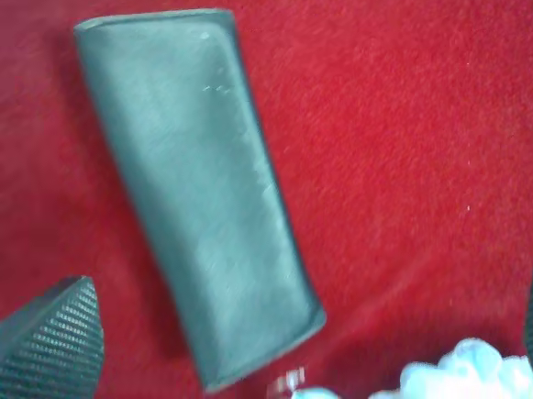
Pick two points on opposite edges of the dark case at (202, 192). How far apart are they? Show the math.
True size ~ 17.0 cm
Edges: (148, 14), (257, 367)
Size in the image = sqrt((257 - 148)**2 + (367 - 14)**2) = 369 px
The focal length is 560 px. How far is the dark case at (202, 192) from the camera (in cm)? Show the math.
Distance from the camera = focal length * true size / size in the image = 560 * 17.0 / 369 = 25.8 cm
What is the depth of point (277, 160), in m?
0.298
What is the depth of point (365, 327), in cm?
30.9
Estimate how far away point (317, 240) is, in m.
0.303
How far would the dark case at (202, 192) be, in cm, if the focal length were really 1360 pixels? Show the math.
Distance from the camera = focal length * true size / size in the image = 1360 * 17.0 / 369 = 62.7 cm
